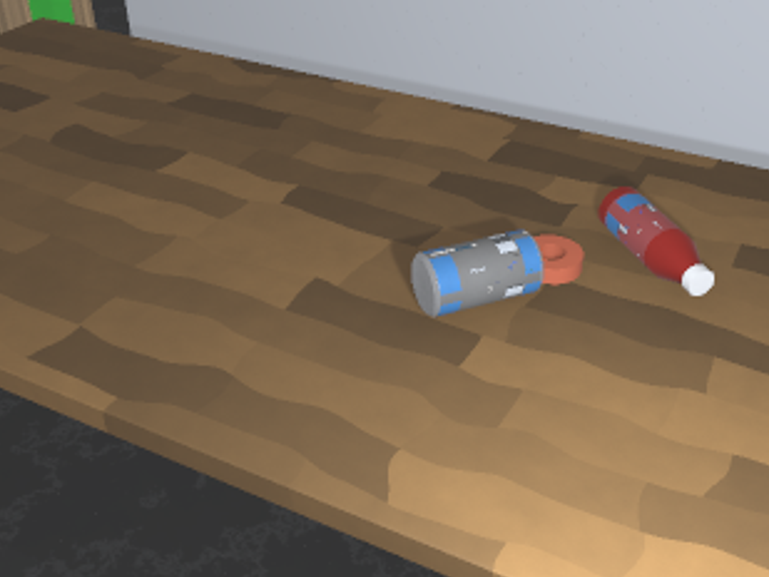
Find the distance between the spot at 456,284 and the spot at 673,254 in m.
approximately 0.23 meters
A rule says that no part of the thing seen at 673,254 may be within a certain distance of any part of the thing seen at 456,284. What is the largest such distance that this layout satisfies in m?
approximately 0.12 meters
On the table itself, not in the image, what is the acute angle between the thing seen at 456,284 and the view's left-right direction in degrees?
approximately 21°
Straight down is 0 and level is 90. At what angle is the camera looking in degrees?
approximately 55°
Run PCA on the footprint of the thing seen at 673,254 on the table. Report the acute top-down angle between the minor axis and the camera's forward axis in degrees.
approximately 72°
